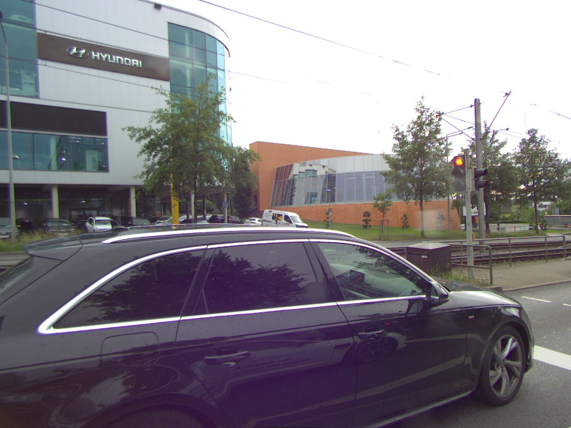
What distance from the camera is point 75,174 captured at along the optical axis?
98.4ft

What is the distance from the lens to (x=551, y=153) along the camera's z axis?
46.9 m

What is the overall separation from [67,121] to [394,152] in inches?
1228

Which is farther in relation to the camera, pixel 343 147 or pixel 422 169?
pixel 343 147

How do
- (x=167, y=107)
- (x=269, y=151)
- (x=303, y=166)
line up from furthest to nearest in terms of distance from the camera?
(x=269, y=151), (x=303, y=166), (x=167, y=107)

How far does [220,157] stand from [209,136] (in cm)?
231

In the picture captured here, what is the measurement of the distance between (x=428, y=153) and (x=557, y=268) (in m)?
26.9

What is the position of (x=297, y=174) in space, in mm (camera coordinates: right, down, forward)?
(2075, -6414, 59271)

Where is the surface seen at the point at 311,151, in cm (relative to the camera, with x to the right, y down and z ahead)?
(513, -1205, 7073)

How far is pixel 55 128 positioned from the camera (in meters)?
29.3

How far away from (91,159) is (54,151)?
2659mm

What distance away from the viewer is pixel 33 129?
28.5 m

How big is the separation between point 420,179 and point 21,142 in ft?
116

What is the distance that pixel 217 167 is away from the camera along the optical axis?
2373 centimetres

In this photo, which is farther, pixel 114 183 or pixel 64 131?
pixel 114 183

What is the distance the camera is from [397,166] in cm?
3691

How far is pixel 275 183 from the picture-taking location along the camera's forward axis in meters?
65.3

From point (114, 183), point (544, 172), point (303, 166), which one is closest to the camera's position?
point (114, 183)

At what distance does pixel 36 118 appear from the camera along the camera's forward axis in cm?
2855

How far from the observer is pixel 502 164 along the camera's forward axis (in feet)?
132

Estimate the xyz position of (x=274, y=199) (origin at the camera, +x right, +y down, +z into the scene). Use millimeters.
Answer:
(-1921, -2590, 64989)

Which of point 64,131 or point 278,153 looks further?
point 278,153

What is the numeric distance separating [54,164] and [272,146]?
40418 millimetres
